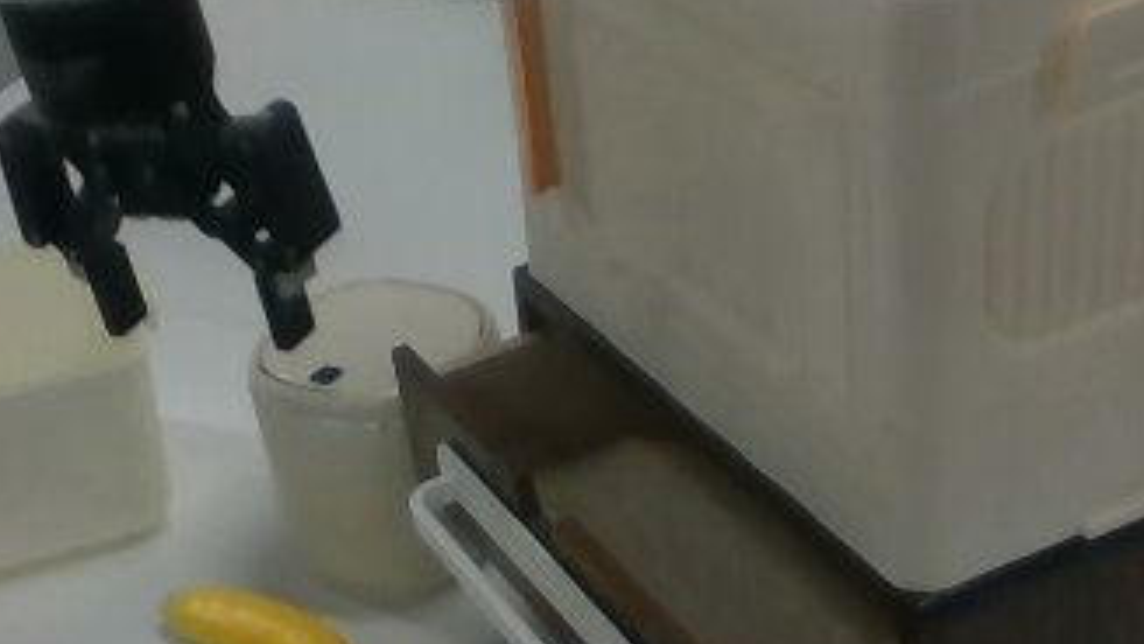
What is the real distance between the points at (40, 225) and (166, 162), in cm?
8.9
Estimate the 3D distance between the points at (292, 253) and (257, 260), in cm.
2.0
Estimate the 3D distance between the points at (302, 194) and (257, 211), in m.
0.035
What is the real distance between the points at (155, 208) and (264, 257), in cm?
5.3
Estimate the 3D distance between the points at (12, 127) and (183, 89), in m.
0.097
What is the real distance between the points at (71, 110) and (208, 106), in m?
0.053
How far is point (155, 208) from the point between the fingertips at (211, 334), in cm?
6.8
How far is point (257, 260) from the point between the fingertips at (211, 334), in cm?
6.8
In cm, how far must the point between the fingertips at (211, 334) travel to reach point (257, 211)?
6.9
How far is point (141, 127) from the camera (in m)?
0.836
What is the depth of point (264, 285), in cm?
85.3
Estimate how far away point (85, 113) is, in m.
0.811
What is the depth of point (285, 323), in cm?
86.4
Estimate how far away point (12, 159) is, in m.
0.884
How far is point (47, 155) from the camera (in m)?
0.883
